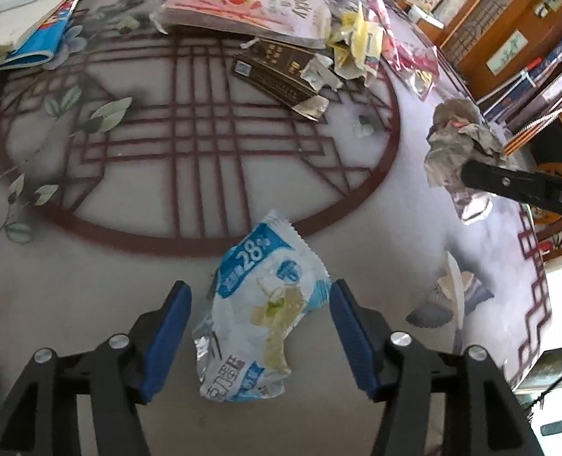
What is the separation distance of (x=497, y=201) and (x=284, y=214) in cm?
29.4

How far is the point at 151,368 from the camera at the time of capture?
67 millimetres

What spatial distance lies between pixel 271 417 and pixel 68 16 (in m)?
0.407

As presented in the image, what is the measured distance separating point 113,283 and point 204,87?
159mm

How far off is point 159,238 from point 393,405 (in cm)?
14.0

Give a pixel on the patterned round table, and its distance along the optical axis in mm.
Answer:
(155, 257), 144 mm

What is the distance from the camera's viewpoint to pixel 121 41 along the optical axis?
18.9 cm

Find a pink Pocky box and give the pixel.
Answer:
(246, 5)

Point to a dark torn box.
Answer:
(277, 71)

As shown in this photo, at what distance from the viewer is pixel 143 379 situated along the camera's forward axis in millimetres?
61

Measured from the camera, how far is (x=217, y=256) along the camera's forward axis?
156 mm

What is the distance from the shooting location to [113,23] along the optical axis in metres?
0.195

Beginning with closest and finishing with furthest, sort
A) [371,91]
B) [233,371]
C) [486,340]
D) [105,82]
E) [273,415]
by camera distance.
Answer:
[233,371], [273,415], [105,82], [486,340], [371,91]

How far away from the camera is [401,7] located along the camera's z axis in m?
1.855

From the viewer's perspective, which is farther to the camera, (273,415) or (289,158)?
(289,158)

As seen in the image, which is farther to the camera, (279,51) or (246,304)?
(279,51)

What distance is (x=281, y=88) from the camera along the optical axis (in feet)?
0.652

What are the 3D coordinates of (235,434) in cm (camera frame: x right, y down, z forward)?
(-2.3, 11.7, 12.4)

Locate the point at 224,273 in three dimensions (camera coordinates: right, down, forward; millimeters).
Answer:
(-26, 21, 125)

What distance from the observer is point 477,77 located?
168.5 centimetres
